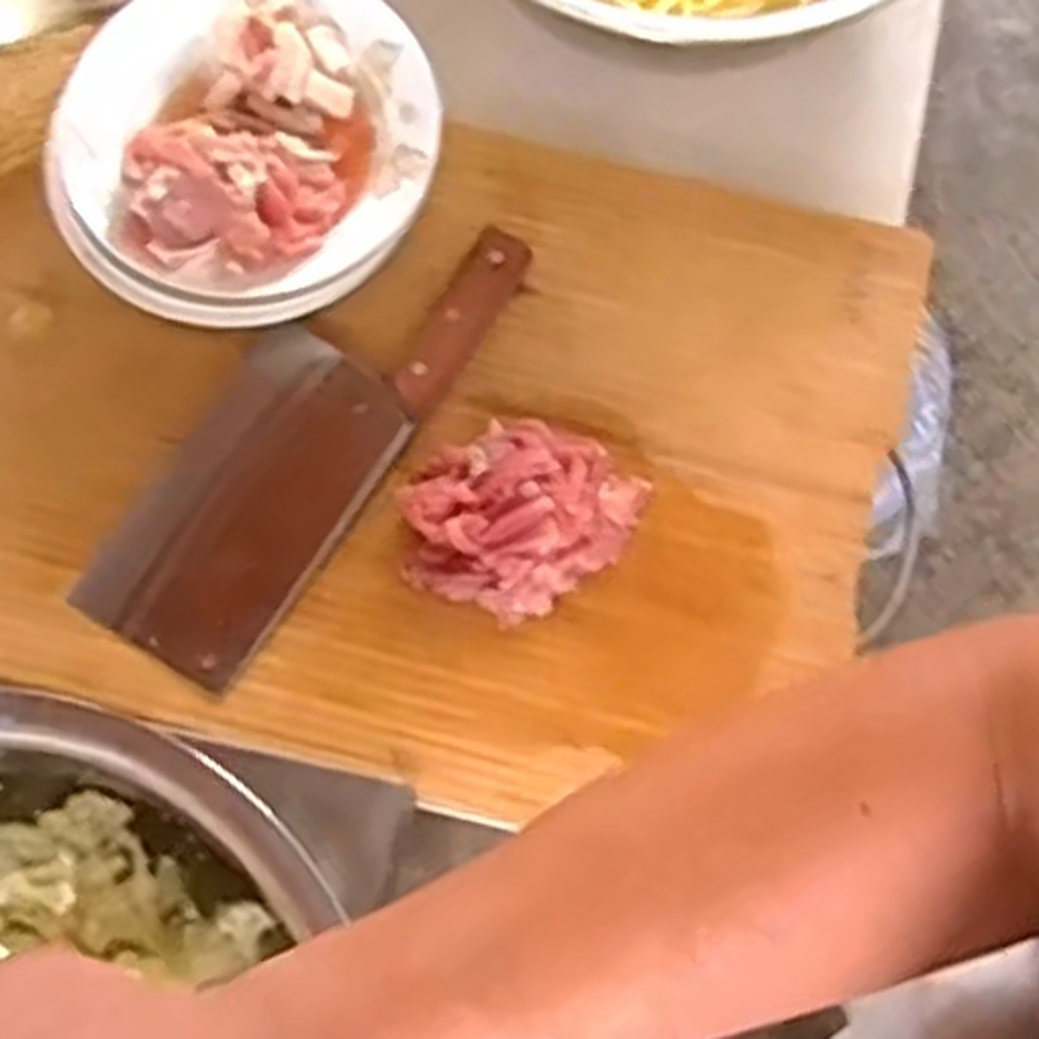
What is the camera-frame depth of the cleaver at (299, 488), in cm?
70.7
